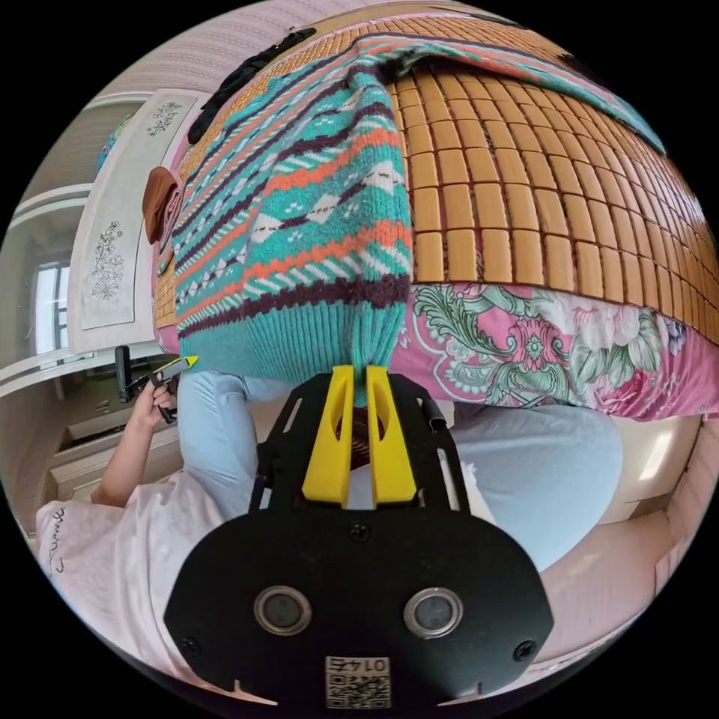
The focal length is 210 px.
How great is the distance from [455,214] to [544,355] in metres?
0.13

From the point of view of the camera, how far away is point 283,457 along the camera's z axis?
68 millimetres

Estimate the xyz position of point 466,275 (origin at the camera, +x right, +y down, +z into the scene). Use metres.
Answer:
(0.076, -0.067, 0.135)

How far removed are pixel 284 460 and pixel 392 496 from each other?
0.125ft

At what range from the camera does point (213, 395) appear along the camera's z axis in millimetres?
362

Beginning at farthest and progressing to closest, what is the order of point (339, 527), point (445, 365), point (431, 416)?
point (445, 365) > point (431, 416) > point (339, 527)

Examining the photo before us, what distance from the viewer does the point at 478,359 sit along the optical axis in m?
0.16

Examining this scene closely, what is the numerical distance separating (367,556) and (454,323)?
158 mm

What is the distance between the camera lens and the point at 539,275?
0.356 ft

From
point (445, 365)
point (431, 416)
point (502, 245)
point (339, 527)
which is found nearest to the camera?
point (339, 527)

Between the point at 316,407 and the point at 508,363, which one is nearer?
the point at 316,407

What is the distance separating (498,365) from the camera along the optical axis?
149mm

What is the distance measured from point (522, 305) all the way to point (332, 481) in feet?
0.54

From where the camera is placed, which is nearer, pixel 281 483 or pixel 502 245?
pixel 281 483

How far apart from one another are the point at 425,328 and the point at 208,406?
413 millimetres

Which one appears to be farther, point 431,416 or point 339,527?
point 431,416

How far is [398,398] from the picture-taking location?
3.68 inches

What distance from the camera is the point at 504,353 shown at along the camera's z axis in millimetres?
142

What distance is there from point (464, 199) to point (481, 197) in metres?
0.01

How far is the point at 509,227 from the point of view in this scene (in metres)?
0.11

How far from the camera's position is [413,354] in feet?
0.59

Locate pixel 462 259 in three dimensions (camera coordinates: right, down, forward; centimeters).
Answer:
(7.4, -7.9, 13.3)

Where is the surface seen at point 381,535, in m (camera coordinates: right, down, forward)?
(0.005, 0.042, 0.043)
